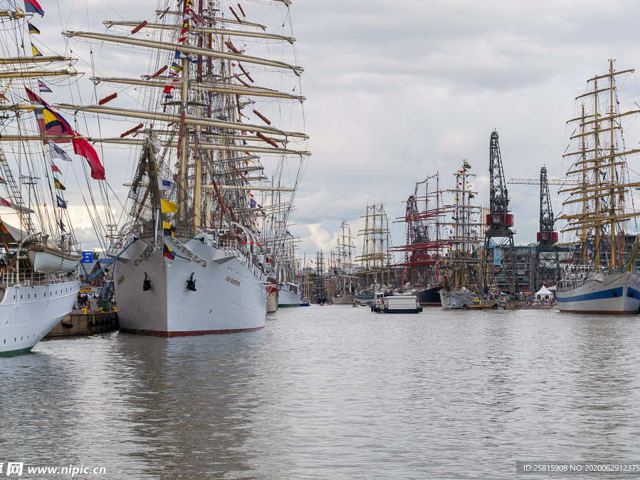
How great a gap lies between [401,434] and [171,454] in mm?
5805

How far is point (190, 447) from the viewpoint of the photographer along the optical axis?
19.2 m

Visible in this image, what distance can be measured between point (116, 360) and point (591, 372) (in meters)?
21.0

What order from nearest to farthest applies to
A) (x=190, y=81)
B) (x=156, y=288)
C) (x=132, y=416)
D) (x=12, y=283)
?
(x=132, y=416)
(x=12, y=283)
(x=156, y=288)
(x=190, y=81)

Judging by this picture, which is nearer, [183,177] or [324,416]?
[324,416]

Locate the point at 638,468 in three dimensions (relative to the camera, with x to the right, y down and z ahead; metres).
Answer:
(6.46, 4.63, 17.63)

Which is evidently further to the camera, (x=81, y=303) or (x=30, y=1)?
(x=81, y=303)

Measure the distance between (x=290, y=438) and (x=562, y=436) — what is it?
21.7 feet

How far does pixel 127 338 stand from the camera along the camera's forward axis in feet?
180

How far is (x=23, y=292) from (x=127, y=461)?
23.7 meters

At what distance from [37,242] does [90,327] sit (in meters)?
17.9

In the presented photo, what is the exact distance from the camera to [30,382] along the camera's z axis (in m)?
30.6

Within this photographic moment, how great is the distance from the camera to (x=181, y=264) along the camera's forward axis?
5316 centimetres

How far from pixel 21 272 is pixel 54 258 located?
1.71 m

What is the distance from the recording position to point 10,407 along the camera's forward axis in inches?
974

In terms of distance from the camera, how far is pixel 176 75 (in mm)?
68114

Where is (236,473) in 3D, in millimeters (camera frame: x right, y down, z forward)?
(-1613, 4527, 16819)

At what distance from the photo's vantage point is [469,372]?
36.3 meters

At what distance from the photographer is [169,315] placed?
174ft

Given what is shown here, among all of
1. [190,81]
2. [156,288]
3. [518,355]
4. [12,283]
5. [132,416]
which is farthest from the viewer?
[190,81]

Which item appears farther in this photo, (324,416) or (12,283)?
(12,283)

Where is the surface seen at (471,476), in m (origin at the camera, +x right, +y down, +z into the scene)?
(2.95, 4.60, 16.93)

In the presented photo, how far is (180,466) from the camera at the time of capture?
1737 centimetres
